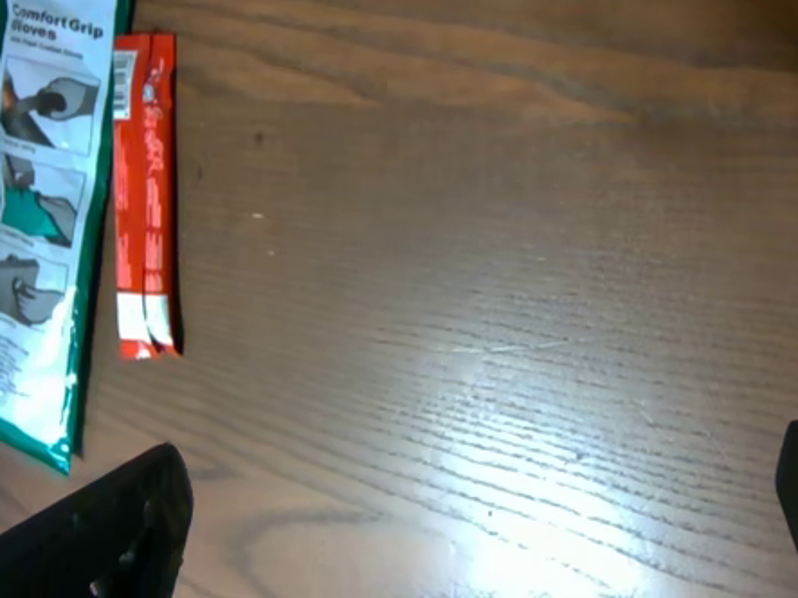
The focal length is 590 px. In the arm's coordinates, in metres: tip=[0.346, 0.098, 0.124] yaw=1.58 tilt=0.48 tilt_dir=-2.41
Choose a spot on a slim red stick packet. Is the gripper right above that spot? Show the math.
Slim red stick packet: pixel (143, 51)
Going straight down, the gripper lands at: (585, 340)
Gap right in the image ≈ -0.207 m
Gap up in the image ≈ 0.124 m
Image right, in the arm's axes = (cos(yaw), sin(yaw)) = (cos(1.58), sin(1.58)) = (-0.009, 1.000)
Image up, in the arm's axes = (-sin(yaw), cos(yaw)) = (-1.000, -0.009)
Move = gap right · image right + gap up · image up = -0.207 · (-0.009, 1.000) + 0.124 · (-1.000, -0.009) = (-0.122, -0.208) m
New position = tip + move = (0.346, 0.098) + (-0.122, -0.208) = (0.224, -0.110) m
Distance to move = √((-0.122)² + (-0.208)²) = 0.241 m
Lined up (within 0.02 m)? 0.241 ≥ 0.02, so no
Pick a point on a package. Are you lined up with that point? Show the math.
Package: pixel (31, 13)
Going straight down, the gripper lands at: (585, 340)
Gap right in the image ≈ -0.269 m
Gap up in the image ≈ 0.145 m
Image right, in the arm's axes = (cos(yaw), sin(yaw)) = (cos(1.58), sin(1.58)) = (-0.009, 1.000)
Image up, in the arm's axes = (-sin(yaw), cos(yaw)) = (-1.000, -0.009)
Move = gap right · image right + gap up · image up = -0.269 · (-0.009, 1.000) + 0.145 · (-1.000, -0.009) = (-0.143, -0.270) m
New position = tip + move = (0.346, 0.098) + (-0.143, -0.270) = (0.203, -0.172) m
Distance to move = √((-0.143)² + (-0.270)²) = 0.306 m
Lined up (within 0.02 m)? 0.306 ≥ 0.02, so no
